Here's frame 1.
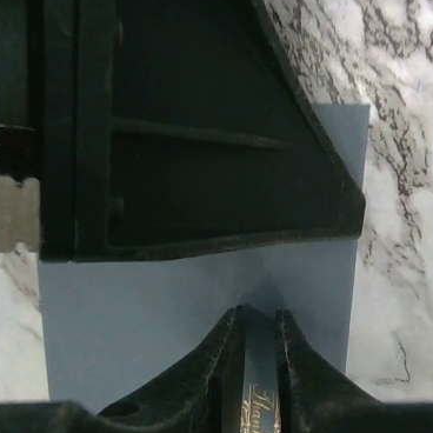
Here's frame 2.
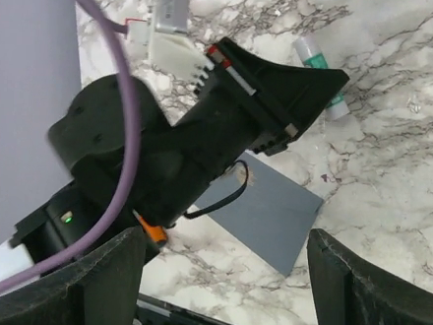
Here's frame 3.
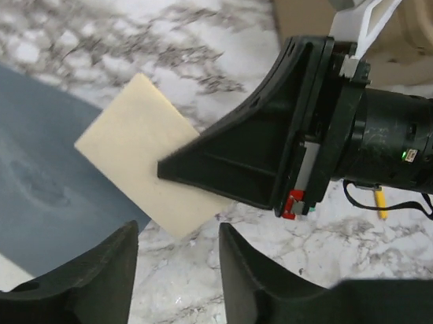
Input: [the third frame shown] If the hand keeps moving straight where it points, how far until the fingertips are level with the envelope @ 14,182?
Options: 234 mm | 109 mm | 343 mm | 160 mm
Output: 109 mm
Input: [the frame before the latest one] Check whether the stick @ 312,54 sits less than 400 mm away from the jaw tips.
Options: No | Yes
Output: Yes
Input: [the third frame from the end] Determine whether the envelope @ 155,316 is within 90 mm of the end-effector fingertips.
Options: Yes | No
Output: Yes
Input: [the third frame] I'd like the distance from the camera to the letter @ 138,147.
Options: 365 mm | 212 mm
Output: 212 mm
